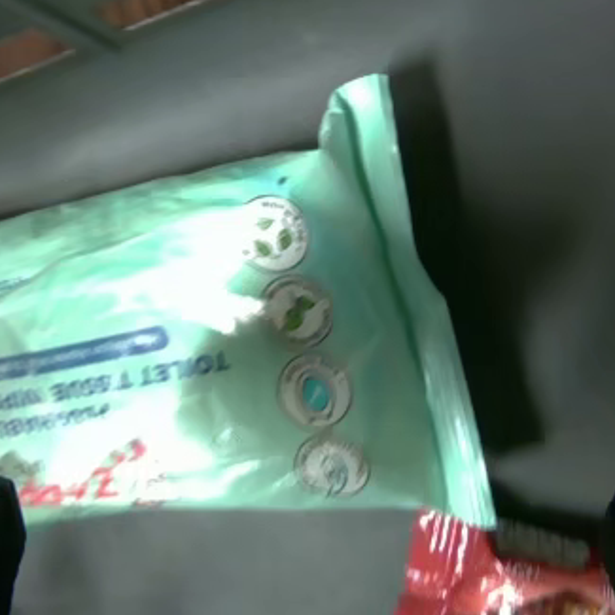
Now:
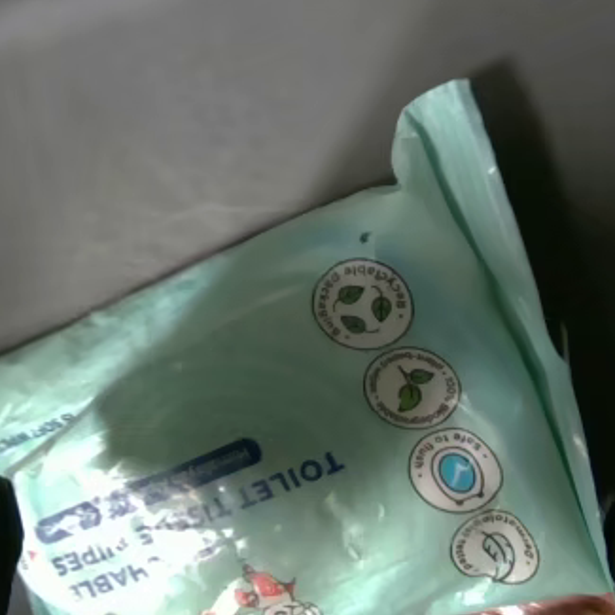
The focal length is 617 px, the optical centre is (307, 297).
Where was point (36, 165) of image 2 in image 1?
hidden
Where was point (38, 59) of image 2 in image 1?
[109, 176]
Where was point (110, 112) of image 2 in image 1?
hidden
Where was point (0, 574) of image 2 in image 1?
on the gripper
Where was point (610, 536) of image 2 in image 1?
on the gripper
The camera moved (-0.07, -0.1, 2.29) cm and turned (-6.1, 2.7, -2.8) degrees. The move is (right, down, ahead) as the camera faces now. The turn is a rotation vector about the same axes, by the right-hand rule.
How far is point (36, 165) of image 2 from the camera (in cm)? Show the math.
In image 1: hidden, so can't triangulate
Depth by eye ≈ 12.2 cm
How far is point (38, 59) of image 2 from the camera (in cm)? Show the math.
In image 1: (109, 176)
Lens distortion: small
Corrected for the turn = (109, 176) rotated by (6.1, -2.7, 2.8) degrees = (78, 93)
Shift in x = 78 - 38 = 40 px
Pixels from centre = 78 - 307 = -229 px
Depth = (focal length · move right - pixels from centre · move ahead) / shift = (617 · (-0.07) - (-229) · 2.29) / 40 = (-43.19 - (-524.41)) / 40 = 481.22 / 40 = 12.0 cm
